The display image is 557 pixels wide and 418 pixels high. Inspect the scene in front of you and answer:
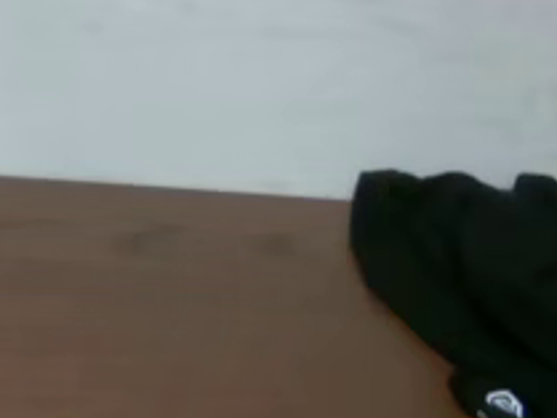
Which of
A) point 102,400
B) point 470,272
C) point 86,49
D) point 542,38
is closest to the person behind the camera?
point 102,400

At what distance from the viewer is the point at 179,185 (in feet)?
2.04

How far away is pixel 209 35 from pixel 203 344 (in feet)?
0.75

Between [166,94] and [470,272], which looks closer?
[470,272]

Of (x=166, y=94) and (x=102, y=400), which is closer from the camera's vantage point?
(x=102, y=400)

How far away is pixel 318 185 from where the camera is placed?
637mm

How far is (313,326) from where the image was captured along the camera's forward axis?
18.81 inches

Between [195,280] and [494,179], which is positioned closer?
[195,280]

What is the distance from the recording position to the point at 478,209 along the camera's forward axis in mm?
534

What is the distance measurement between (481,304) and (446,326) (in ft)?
0.07

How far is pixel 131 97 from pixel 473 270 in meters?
0.25

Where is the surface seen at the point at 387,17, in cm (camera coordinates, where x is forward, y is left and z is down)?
(59.4, -6.7, -12.2)

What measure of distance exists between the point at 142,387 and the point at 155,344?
3.8 cm

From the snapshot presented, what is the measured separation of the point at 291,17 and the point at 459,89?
127 millimetres

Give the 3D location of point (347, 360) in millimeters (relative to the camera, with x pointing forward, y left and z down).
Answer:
(453, -34, 79)

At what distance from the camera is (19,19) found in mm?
556

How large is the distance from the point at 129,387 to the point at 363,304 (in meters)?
0.16

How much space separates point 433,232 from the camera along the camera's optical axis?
21.66 inches

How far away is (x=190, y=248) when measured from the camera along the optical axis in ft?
1.77

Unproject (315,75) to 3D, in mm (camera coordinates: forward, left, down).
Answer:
(603, -22, -88)

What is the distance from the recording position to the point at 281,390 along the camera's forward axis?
0.42 meters

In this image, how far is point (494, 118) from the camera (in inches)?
24.99

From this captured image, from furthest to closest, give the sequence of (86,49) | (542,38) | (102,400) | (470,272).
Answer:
(542,38), (86,49), (470,272), (102,400)
